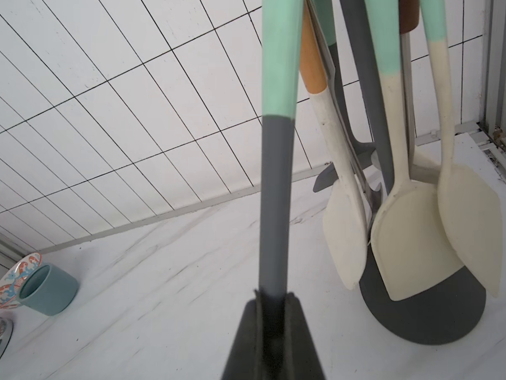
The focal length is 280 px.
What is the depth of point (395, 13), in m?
0.115
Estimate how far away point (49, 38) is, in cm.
44.5
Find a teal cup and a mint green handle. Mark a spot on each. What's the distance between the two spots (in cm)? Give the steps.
Teal cup: at (48, 291), depth ≈ 54.3 cm
Mint green handle: at (287, 38), depth ≈ 7.2 cm
Offset in the image plane ≈ 51.3 cm
Depth offset = 54.3 − 7.2 = 47.1 cm
Distance = √(offset in the image plane² + depth offset²) = √(51.3² + 47.1²) = 69.6 cm
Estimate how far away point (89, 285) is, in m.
0.590
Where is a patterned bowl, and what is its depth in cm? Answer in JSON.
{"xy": [9, 286], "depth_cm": 63.1}
